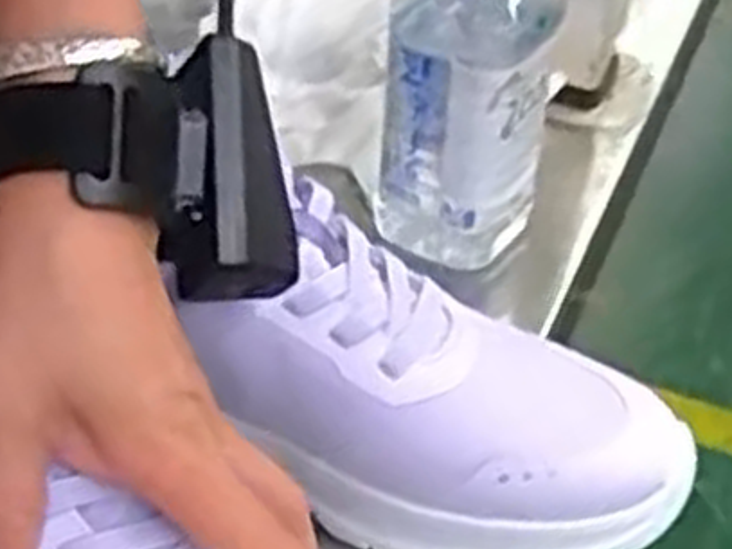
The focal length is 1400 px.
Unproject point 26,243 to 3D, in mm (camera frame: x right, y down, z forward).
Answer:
(-81, -7, 337)

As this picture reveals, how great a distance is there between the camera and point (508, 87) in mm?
528

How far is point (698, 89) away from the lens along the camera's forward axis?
767 millimetres

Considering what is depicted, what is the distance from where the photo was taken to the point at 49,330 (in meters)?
0.331

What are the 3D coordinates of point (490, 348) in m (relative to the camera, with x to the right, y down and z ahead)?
(0.041, 0.024, 0.459)

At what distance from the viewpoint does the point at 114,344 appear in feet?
1.116

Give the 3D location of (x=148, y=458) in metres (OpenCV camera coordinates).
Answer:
(-0.053, 0.045, 0.341)

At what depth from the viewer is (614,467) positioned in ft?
1.441

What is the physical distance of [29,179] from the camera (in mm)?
343

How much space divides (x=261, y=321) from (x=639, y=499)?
0.131 metres

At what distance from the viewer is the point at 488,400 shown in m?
0.441

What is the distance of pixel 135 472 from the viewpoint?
0.344 meters

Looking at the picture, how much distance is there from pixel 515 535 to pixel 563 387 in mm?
54

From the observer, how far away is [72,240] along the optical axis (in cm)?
34.0
